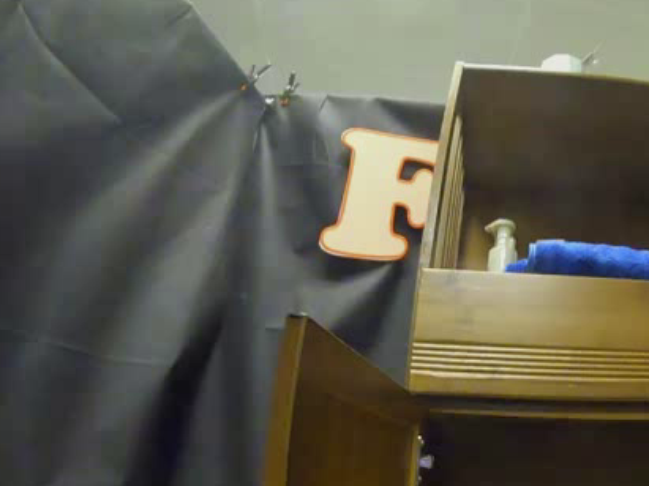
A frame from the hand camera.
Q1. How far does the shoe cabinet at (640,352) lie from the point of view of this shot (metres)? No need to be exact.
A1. 0.40 m.

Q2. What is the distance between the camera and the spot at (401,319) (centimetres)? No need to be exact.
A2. About 91 cm.

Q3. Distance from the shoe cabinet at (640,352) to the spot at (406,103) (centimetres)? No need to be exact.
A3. I'd say 87 cm.

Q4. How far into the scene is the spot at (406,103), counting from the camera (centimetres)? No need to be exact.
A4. 112 cm.

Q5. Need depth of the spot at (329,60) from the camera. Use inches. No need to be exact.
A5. The depth is 101 in.

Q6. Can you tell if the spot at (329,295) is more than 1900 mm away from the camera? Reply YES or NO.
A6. NO

